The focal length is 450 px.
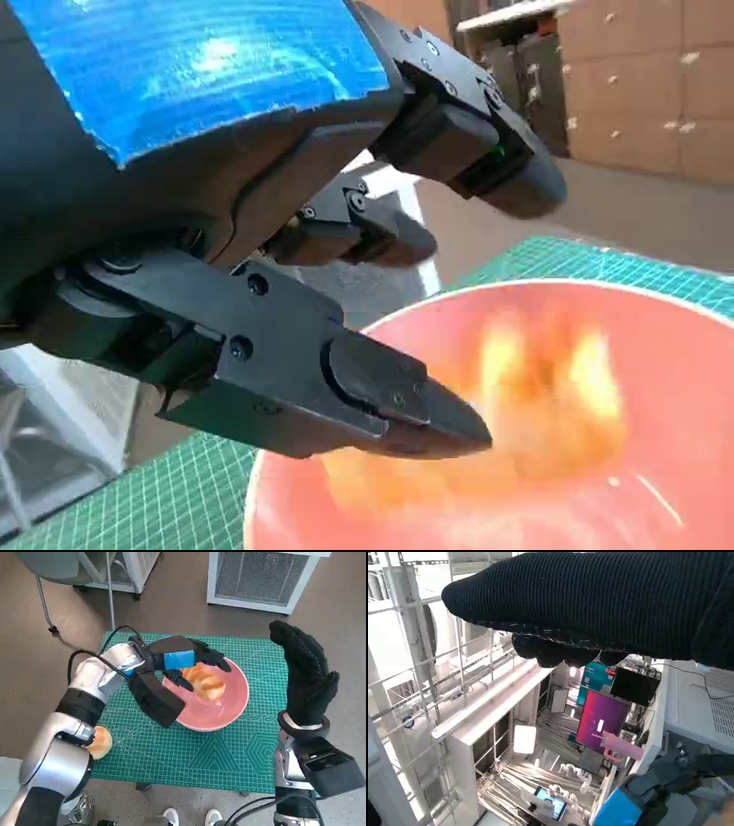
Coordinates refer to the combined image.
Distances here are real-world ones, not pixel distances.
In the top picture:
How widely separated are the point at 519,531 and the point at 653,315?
0.402ft

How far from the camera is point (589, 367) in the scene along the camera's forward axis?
22.7 centimetres

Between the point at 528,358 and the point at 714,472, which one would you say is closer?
the point at 714,472

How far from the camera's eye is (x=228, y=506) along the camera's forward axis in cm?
28.6

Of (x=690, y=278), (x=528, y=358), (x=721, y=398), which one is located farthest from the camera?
(x=690, y=278)

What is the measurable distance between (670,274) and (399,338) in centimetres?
25.1

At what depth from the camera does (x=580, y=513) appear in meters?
0.217

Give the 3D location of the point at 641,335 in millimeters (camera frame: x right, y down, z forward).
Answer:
(127, 26, 205)

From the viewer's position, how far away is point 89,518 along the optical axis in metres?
0.312

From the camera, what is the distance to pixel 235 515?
278 mm

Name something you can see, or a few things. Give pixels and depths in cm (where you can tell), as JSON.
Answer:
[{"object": "bowl", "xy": [676, 344], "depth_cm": 19.0}, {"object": "bread", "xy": [551, 401]}]

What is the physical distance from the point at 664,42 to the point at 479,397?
235.4cm

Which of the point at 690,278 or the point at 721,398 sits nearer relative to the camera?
the point at 721,398

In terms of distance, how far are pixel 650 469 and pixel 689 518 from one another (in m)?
0.023

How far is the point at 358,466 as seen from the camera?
209 millimetres

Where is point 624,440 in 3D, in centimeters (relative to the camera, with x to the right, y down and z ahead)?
(12.7, 8.0, 21.8)

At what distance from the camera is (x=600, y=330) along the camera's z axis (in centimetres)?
22.1

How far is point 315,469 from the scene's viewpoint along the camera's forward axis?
0.197 metres
